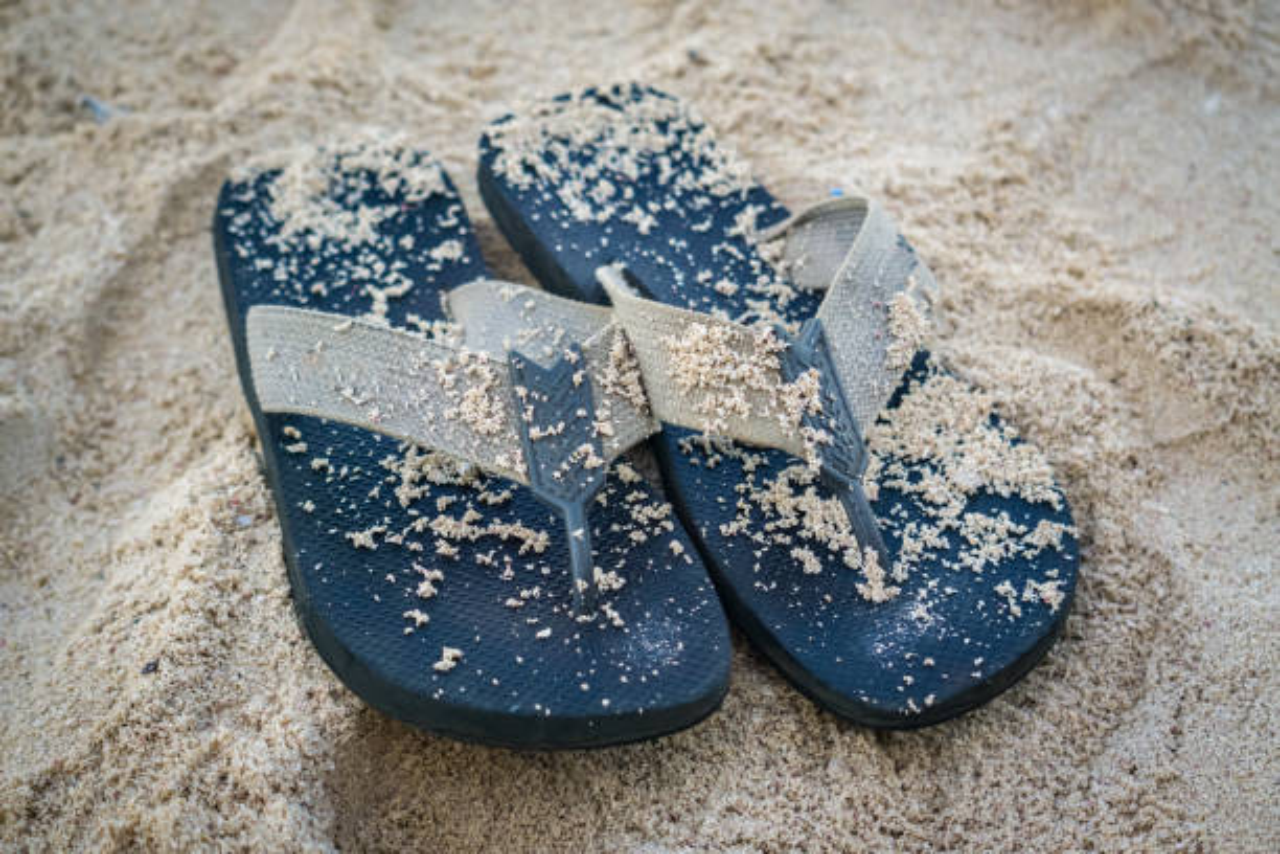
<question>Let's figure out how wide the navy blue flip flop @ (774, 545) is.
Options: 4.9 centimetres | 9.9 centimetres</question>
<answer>9.9 centimetres</answer>
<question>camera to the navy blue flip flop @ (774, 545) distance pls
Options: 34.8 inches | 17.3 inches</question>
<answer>17.3 inches</answer>
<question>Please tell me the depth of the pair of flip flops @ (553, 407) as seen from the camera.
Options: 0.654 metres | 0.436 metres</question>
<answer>0.436 metres</answer>
